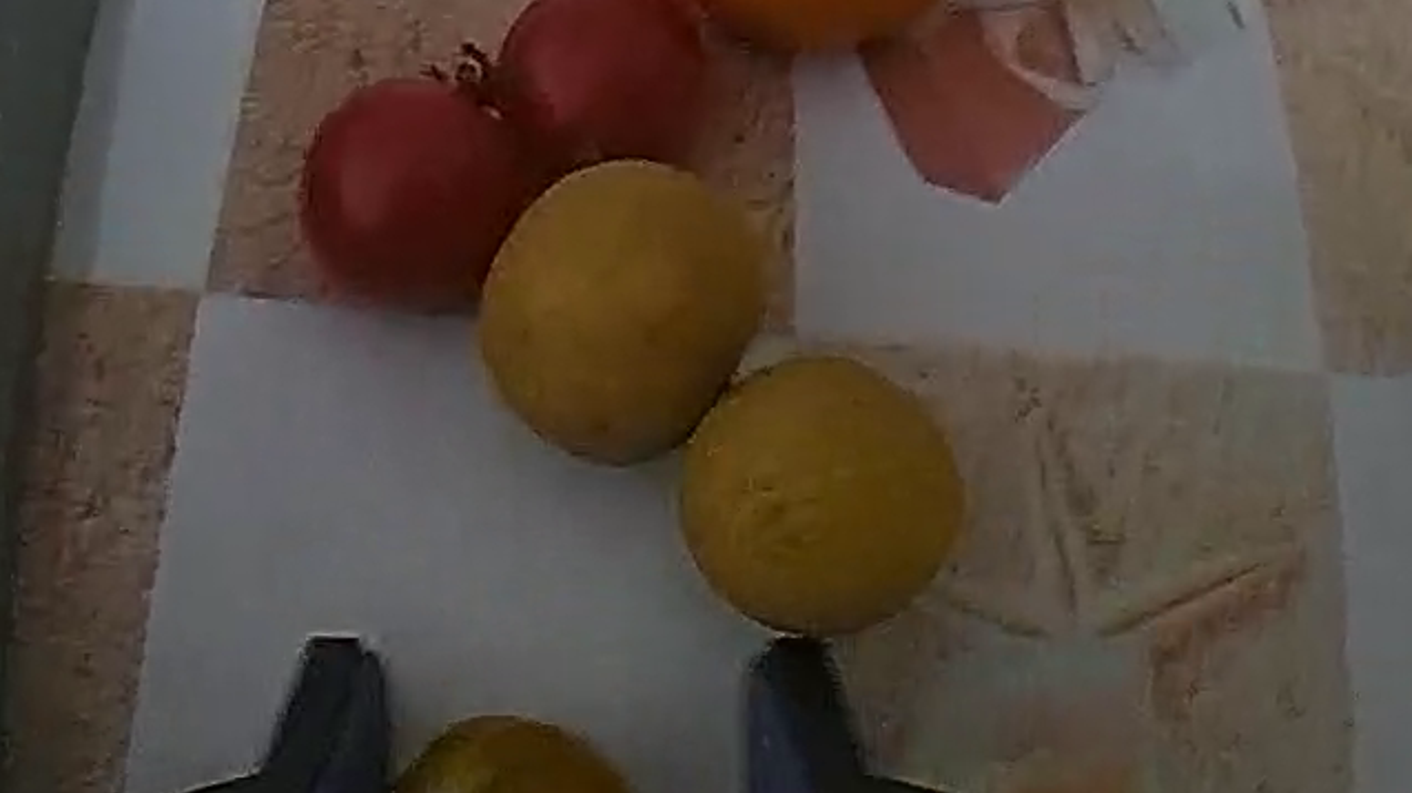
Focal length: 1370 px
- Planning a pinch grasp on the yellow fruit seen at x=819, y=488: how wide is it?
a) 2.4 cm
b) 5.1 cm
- a) 2.4 cm
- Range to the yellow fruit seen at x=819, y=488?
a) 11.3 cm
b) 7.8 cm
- a) 11.3 cm
